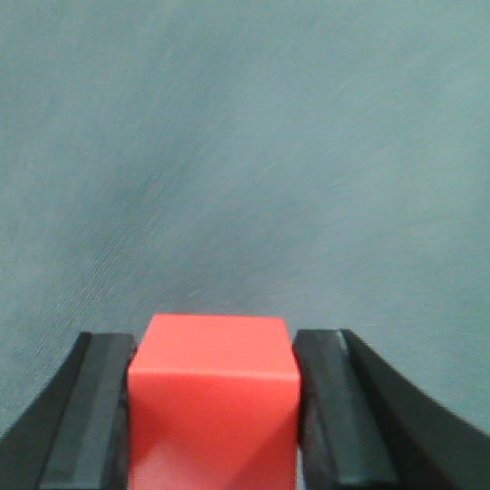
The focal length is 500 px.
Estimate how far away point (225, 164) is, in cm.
35.3
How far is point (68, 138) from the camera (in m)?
0.36
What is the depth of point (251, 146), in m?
0.36
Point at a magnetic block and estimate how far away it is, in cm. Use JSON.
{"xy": [214, 380], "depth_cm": 9.8}
